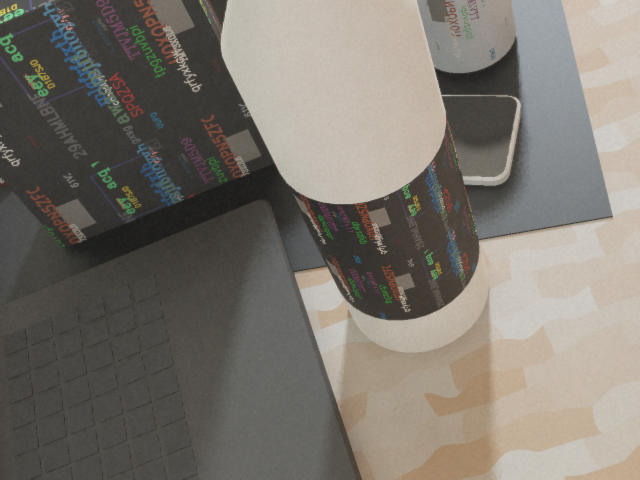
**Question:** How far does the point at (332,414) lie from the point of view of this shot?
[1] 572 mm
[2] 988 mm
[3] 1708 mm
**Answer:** [1] 572 mm

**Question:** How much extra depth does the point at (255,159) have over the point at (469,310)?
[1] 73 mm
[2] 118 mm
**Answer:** [2] 118 mm

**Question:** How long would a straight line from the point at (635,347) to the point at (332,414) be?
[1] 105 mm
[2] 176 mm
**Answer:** [2] 176 mm

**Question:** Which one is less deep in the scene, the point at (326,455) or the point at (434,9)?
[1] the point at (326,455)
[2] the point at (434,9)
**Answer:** [1] the point at (326,455)

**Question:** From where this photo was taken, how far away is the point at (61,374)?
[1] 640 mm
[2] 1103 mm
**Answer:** [1] 640 mm

